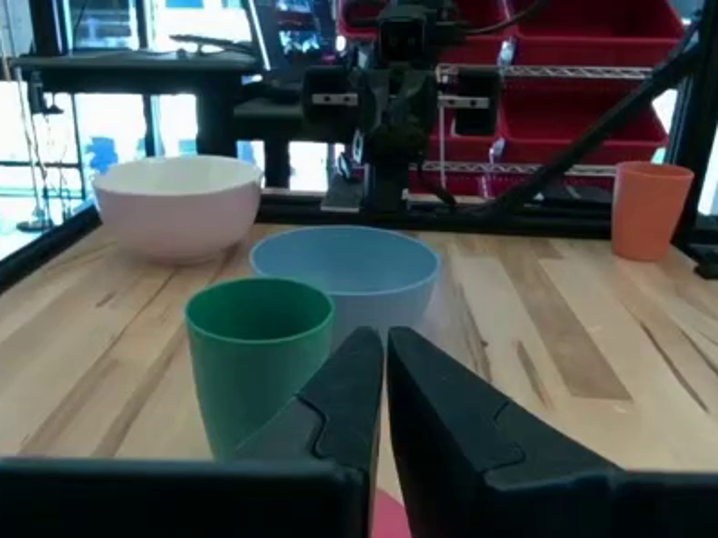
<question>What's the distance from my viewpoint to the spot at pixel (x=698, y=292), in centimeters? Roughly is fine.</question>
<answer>around 61 cm</answer>
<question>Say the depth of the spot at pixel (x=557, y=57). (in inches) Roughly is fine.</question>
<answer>around 81 in</answer>
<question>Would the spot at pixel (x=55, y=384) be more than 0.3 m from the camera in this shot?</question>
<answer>yep</answer>
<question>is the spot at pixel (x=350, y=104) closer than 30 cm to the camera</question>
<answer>nope</answer>
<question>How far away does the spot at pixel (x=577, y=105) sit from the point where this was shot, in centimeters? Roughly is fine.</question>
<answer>around 225 cm</answer>
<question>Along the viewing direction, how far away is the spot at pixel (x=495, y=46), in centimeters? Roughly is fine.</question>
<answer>around 205 cm</answer>
